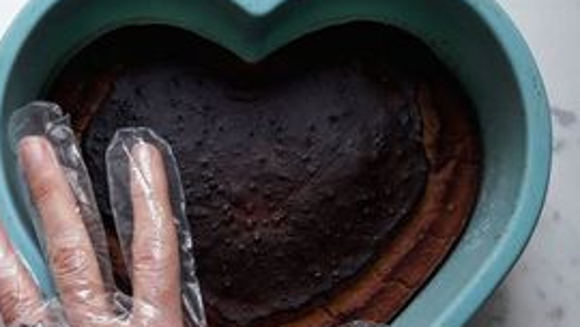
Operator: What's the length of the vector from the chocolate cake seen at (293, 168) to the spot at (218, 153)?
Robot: about 3.2 cm
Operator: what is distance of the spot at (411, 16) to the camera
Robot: about 71.3 cm
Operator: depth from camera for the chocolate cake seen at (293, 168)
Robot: about 72.1 cm
